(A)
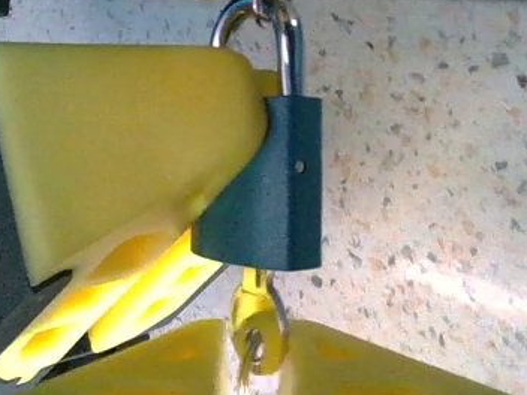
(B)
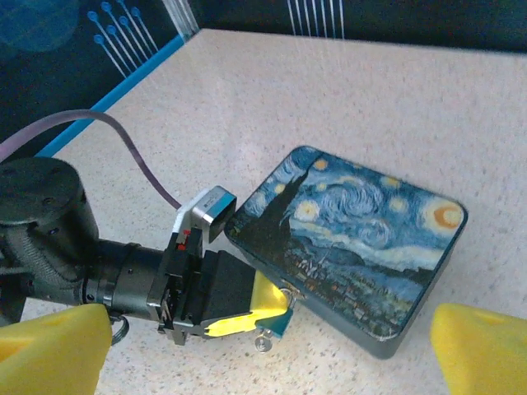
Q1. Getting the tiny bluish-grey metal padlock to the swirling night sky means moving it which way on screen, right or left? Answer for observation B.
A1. Right.

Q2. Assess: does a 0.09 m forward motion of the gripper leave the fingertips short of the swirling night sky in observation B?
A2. Yes.

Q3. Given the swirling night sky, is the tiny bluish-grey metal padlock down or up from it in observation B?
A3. Down.

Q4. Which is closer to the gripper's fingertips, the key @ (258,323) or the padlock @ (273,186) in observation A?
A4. The key.

